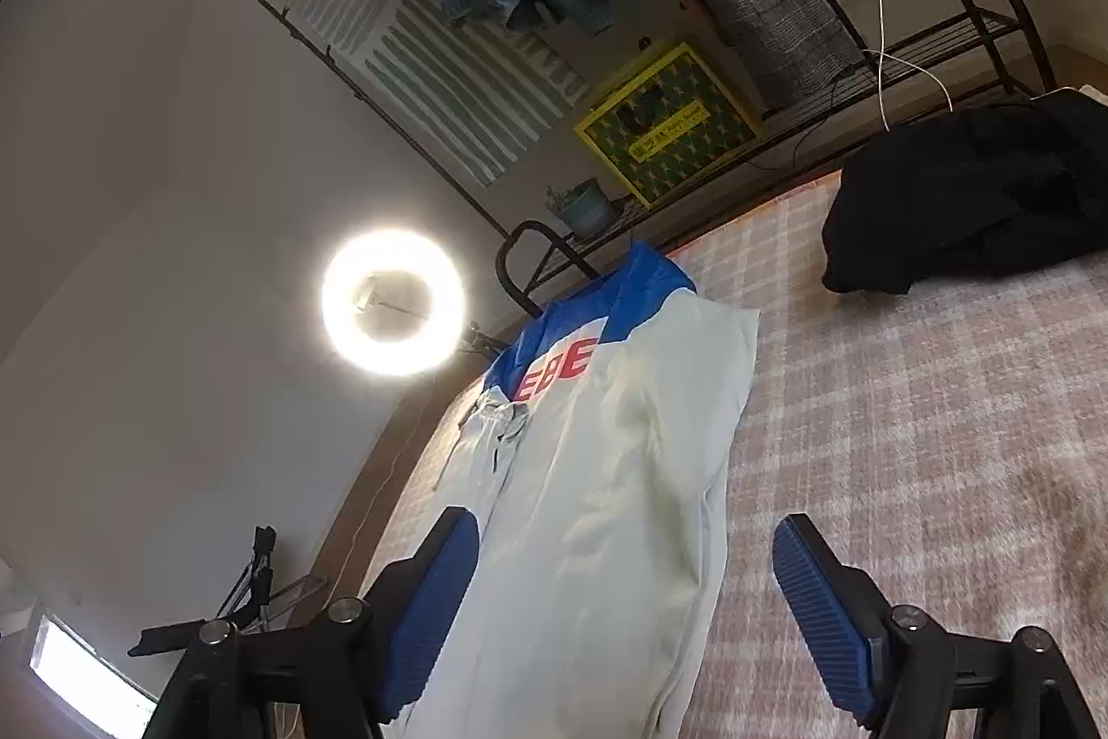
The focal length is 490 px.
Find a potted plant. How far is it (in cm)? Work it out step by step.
Location: (585, 211)
Edge pixels: (560, 219), (603, 192)
Size in the image = √((603 − 560)² + (219 − 192)²) = 51 px
Actual size ≈ 13.6 cm
Distance from the camera = focal length × actual size / size in the image = 490 × 13.6 / 51 = 130.7 cm
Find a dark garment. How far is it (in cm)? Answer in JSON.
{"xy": [1005, 158], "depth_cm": 26.6}
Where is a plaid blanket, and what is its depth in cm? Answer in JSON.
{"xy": [1036, 449], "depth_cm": 17.5}
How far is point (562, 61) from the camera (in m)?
0.95
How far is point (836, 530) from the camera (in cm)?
23.7
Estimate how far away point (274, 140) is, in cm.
166.8
